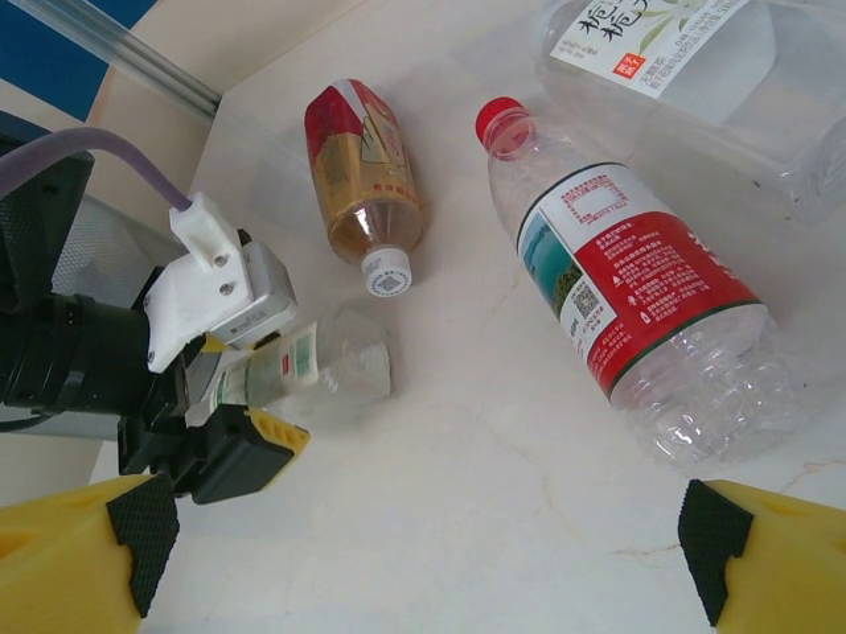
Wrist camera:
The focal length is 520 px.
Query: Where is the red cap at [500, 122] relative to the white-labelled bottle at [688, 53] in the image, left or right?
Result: left
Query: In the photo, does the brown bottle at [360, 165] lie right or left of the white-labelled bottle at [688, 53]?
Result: left
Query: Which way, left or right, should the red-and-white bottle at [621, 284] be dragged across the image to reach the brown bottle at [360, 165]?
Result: left
